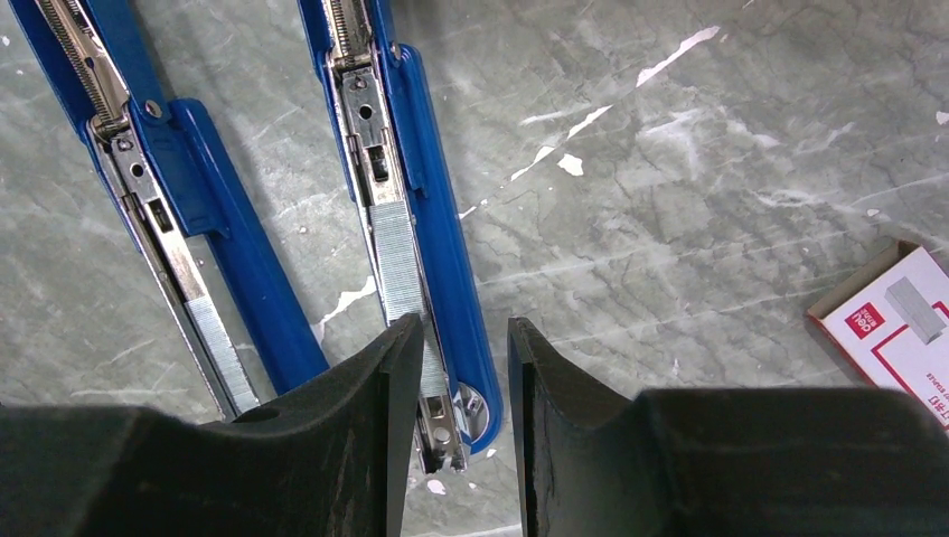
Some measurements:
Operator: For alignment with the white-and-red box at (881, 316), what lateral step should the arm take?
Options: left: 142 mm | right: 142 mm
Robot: right: 142 mm
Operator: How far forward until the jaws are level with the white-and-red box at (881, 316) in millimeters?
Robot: 12 mm
